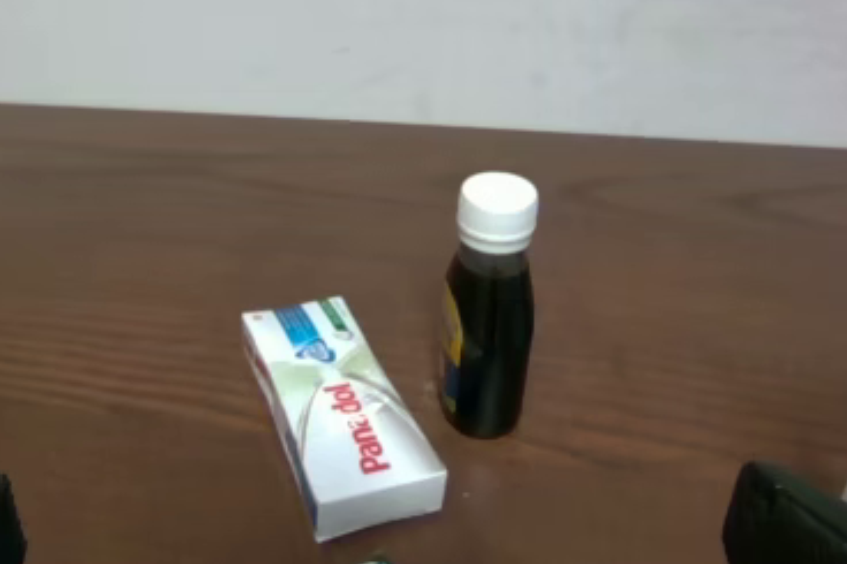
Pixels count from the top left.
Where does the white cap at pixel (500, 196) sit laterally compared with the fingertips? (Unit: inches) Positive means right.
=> +2.1
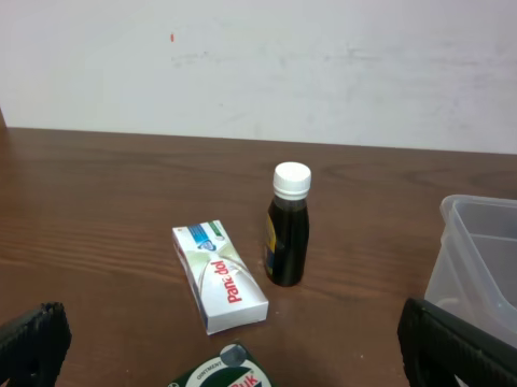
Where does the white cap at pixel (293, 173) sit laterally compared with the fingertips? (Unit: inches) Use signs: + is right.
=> +2.1
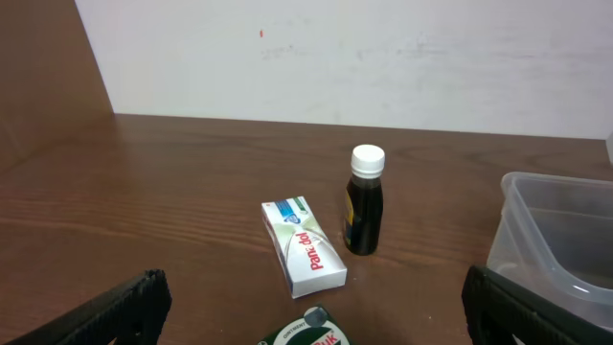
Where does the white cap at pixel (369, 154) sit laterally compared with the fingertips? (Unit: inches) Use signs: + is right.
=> +2.1
